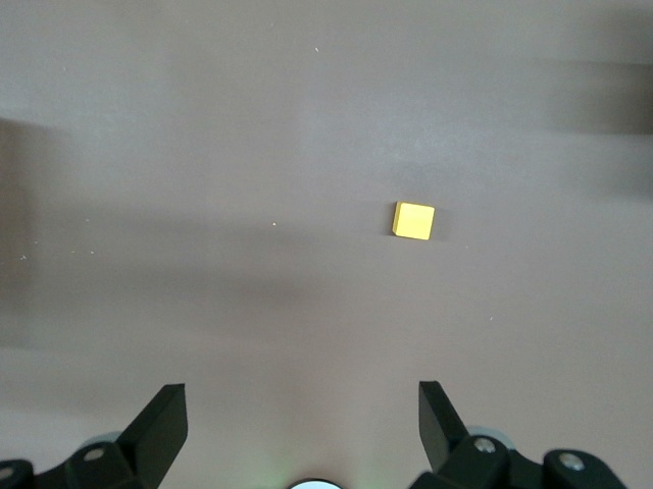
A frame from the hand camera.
Report the depth value at the yellow cube. Report lengths in centimetres. Return JSON.
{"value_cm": 58.7}
For my lab report, what is the width of the yellow cube (centimetres)? Return JSON.
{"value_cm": 5.4}
